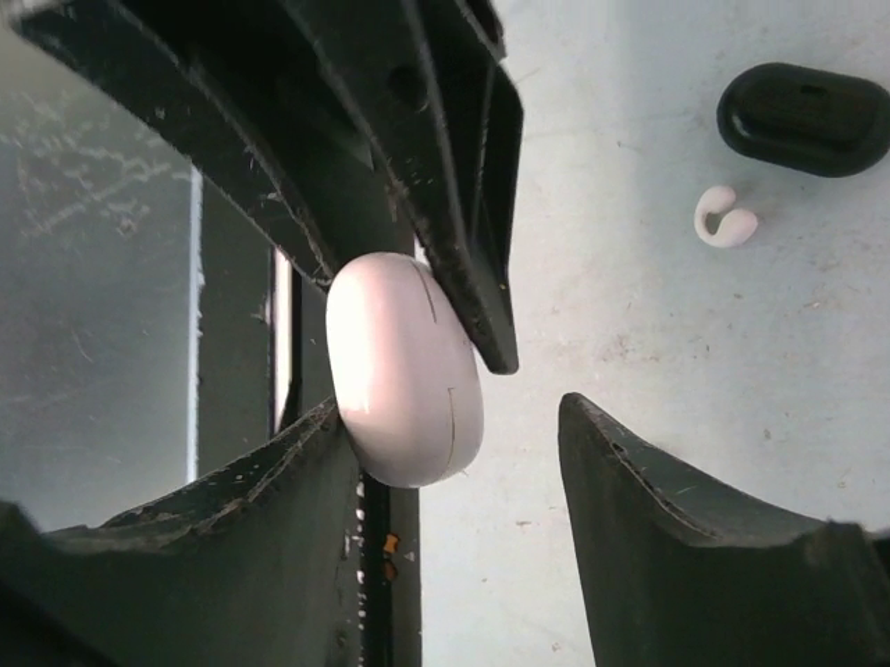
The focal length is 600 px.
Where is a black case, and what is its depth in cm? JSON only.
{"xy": [810, 118], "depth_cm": 23.5}
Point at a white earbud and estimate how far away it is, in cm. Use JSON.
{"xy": [726, 218], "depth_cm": 25.6}
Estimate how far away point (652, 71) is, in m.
0.28
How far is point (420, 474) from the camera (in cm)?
13.0
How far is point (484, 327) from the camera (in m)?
0.15
